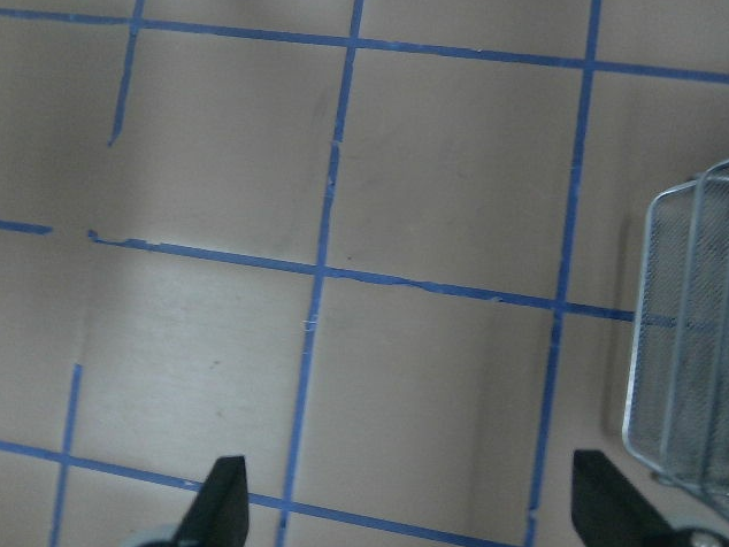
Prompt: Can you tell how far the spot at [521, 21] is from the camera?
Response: Approximately 52.7 centimeters

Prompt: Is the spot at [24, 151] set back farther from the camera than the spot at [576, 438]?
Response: Yep

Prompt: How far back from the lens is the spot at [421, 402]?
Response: Approximately 52.5 centimeters

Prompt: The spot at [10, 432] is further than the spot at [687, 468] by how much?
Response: Approximately 11.5 centimeters

